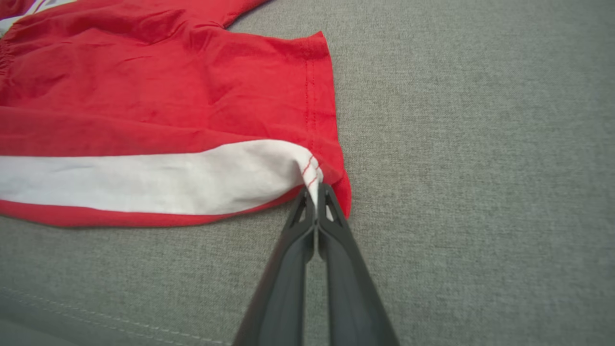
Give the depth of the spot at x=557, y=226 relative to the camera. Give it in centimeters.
About 10.0 centimeters from the camera.
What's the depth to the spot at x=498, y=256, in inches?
Looks like 3.9 inches.
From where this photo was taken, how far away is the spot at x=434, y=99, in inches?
Close to 5.5 inches.
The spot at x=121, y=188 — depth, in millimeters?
The camera is 133 millimeters from the spot at x=121, y=188.
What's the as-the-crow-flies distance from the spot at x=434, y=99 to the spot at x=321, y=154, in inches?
approx 3.1 inches
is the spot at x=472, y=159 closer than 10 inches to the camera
Yep.
